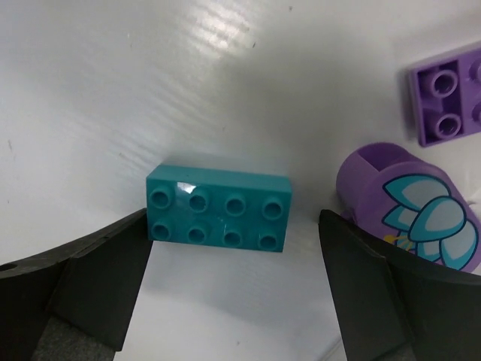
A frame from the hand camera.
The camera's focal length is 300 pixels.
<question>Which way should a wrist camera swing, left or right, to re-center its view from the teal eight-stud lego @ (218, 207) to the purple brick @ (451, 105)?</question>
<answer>right</answer>
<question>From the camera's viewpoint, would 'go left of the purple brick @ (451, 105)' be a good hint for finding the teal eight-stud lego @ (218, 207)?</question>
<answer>yes</answer>
